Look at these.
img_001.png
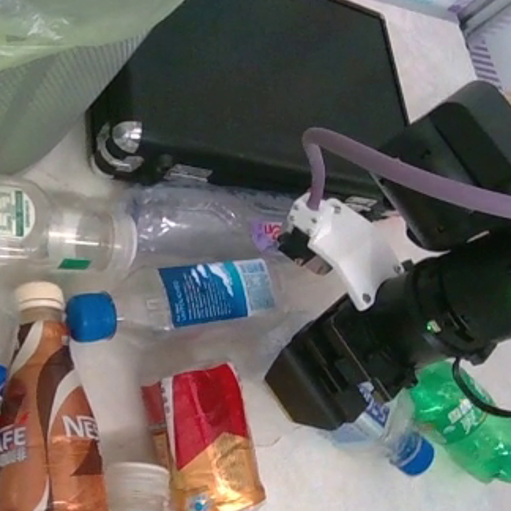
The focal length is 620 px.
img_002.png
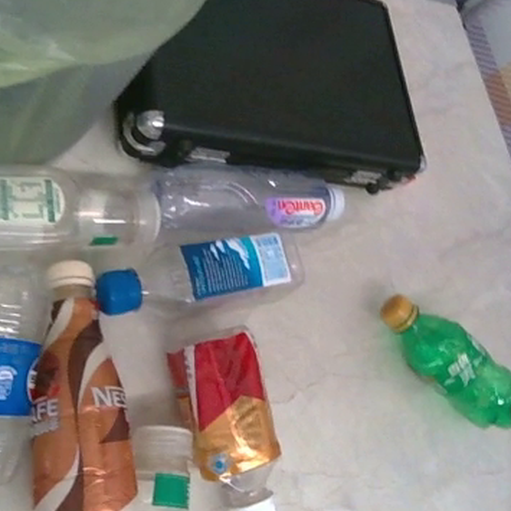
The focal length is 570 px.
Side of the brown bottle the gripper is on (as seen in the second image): right
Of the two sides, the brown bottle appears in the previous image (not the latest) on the left.
